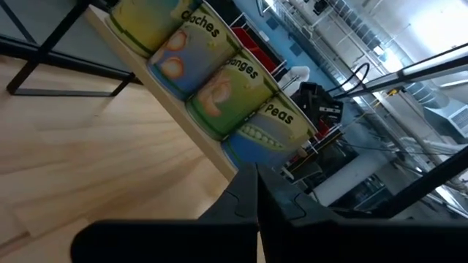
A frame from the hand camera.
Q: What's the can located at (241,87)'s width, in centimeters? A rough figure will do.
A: 6 centimetres.
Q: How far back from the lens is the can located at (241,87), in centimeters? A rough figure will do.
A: 26 centimetres.
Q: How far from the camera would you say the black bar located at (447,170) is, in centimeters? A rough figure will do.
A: 64 centimetres.
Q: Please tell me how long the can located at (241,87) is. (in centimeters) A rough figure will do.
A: 10 centimetres.
